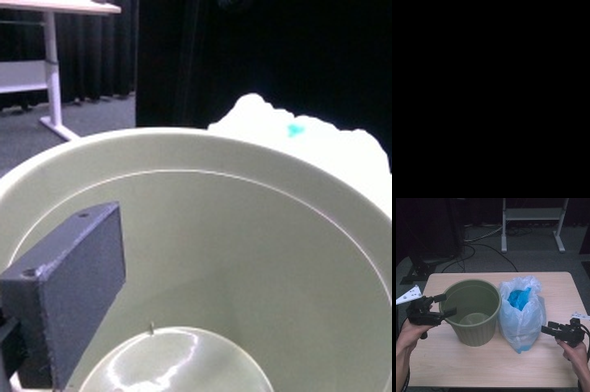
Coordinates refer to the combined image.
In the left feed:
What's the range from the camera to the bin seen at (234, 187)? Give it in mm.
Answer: 263 millimetres
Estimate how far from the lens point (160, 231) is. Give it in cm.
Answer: 27.2 centimetres
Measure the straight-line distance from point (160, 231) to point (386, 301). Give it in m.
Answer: 0.161 metres
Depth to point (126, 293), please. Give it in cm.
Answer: 28.6 centimetres
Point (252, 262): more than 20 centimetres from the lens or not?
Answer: yes
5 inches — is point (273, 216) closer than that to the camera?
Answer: no
